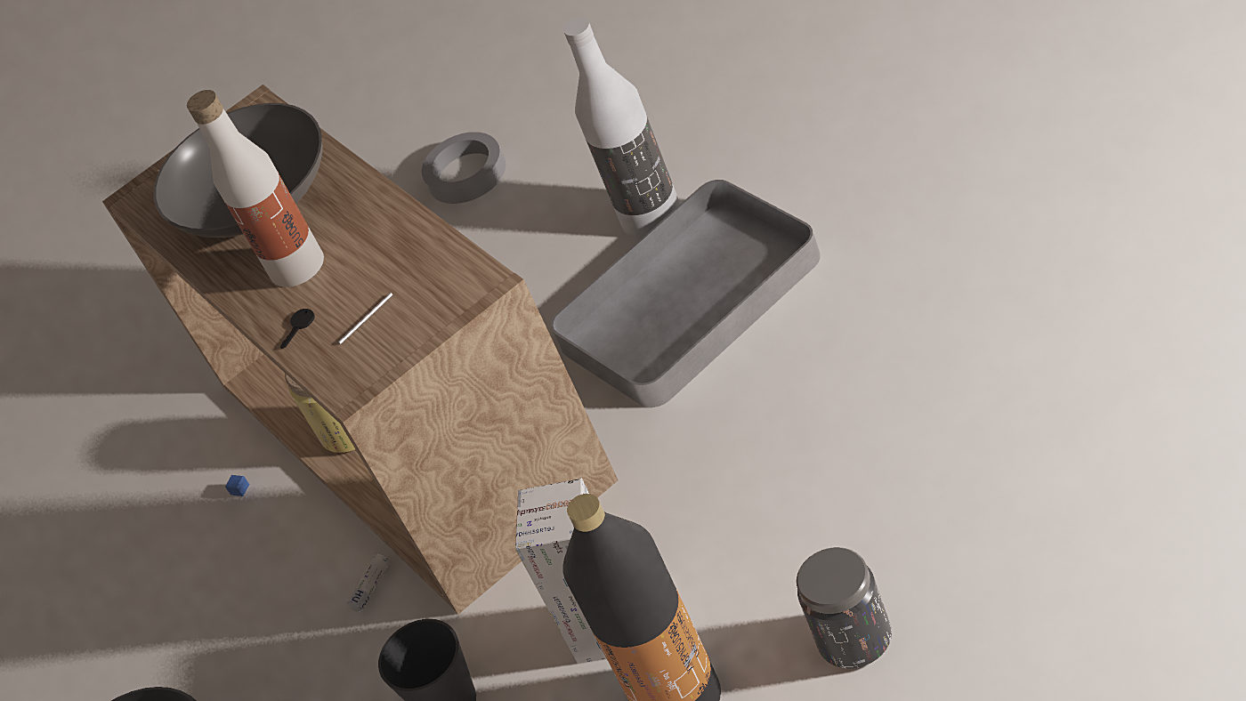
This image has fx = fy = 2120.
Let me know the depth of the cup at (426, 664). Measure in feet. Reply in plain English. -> That's 7.1 ft.
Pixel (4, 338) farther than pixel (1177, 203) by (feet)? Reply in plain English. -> Around 1.4 ft, I think.
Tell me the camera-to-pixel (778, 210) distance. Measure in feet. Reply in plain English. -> That's 8.0 ft.
